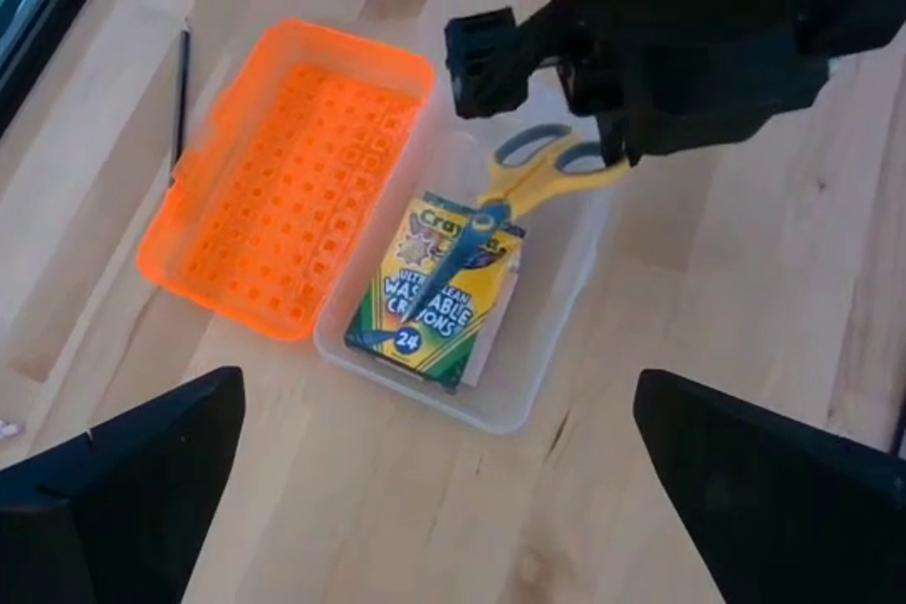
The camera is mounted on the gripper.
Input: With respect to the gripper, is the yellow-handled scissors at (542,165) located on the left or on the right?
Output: From what I can see, right.
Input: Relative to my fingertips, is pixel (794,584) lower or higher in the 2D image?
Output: In the 2D image, pixel (794,584) appears lower than the fingertips.
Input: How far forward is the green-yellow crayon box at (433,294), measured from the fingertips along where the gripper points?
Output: 202mm in the pointing direction.
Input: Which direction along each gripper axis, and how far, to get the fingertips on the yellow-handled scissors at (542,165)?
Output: Shift 82mm right, 25mm up and 238mm forward.
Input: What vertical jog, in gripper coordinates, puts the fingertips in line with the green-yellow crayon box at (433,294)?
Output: Move 45mm down.
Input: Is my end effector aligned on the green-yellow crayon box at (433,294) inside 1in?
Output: nope
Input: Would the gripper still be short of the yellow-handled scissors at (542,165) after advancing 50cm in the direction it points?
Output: nope
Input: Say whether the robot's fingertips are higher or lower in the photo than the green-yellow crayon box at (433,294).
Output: In the photo, the robot's fingertips appear lower than the green-yellow crayon box at (433,294).
